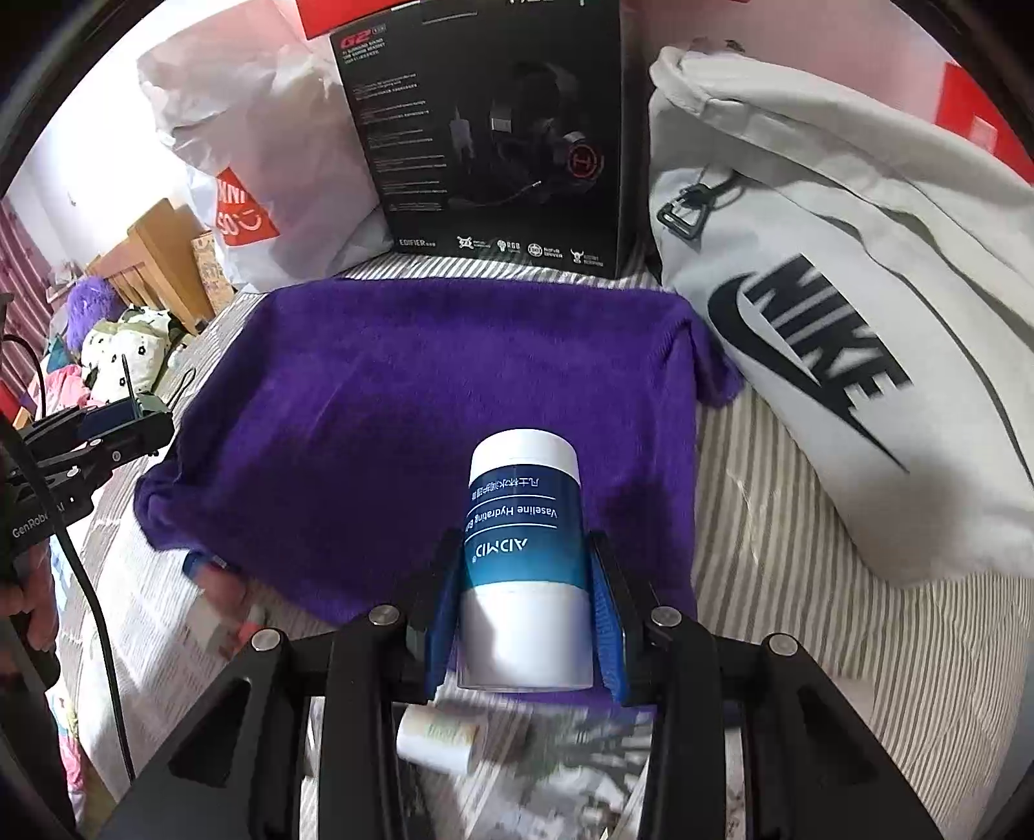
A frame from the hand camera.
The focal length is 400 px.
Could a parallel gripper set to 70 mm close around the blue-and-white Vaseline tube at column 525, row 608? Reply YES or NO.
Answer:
YES
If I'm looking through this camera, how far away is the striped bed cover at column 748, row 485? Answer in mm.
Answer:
Approximately 191 mm.
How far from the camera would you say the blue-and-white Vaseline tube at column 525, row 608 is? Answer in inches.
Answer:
About 3.4 in from the camera.
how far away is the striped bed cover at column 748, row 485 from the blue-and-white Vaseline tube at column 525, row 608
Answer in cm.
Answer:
They're about 16.1 cm apart.
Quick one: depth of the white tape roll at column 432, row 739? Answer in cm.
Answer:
It's about 12.0 cm away.
